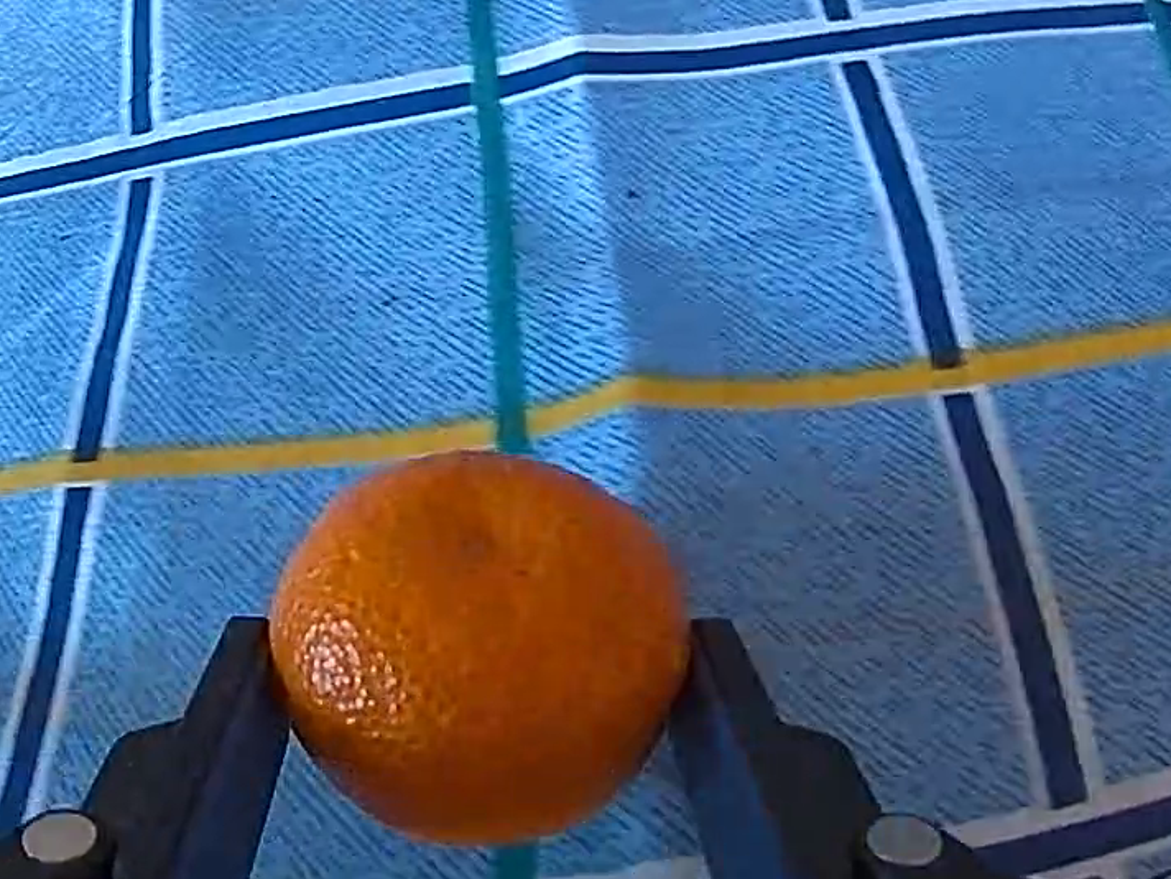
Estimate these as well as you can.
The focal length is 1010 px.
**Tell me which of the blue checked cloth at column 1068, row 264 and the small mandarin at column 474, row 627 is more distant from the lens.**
the blue checked cloth

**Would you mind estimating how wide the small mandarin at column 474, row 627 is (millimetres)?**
43 millimetres

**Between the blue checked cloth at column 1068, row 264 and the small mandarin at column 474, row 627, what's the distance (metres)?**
0.131 metres

